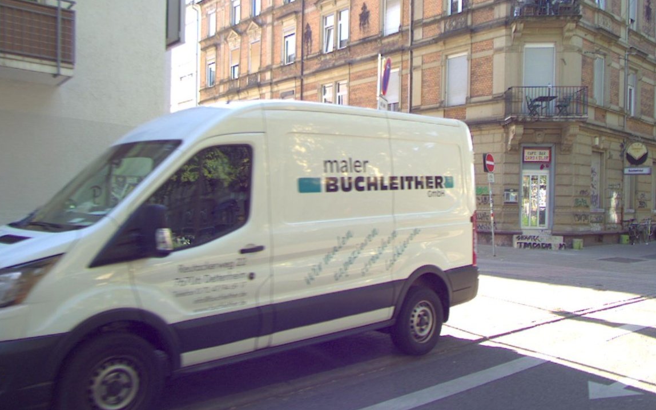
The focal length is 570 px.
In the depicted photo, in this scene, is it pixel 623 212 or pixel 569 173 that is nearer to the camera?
pixel 569 173

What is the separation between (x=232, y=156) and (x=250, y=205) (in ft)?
2.44

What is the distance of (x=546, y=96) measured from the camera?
21.4 m

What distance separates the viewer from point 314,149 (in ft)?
16.3

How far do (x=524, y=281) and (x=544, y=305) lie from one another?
2.80m

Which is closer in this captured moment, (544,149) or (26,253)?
(26,253)

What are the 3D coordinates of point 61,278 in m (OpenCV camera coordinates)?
(-1.72, 0.45, 3.58)

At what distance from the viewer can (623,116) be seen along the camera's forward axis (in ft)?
79.8

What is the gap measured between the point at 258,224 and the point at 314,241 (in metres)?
0.60

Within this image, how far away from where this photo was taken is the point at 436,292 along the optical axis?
21.3ft

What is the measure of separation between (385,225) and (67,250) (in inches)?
116

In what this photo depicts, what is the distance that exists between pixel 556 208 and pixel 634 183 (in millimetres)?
7042

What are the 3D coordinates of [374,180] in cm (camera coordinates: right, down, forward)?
(44, -22, 541)

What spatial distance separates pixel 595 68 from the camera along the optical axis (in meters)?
22.6

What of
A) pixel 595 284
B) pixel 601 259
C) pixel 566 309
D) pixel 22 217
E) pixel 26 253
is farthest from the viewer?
pixel 601 259

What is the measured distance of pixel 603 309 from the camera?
877 centimetres

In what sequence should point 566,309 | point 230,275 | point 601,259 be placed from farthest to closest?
1. point 601,259
2. point 566,309
3. point 230,275

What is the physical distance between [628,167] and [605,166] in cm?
131

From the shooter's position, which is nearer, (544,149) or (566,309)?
(566,309)

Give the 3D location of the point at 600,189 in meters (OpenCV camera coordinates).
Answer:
(11.22, -0.59, 23.77)

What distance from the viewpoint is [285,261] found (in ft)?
15.5

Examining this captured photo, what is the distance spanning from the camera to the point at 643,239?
81.6 ft

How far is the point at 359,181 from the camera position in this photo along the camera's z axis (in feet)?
17.1
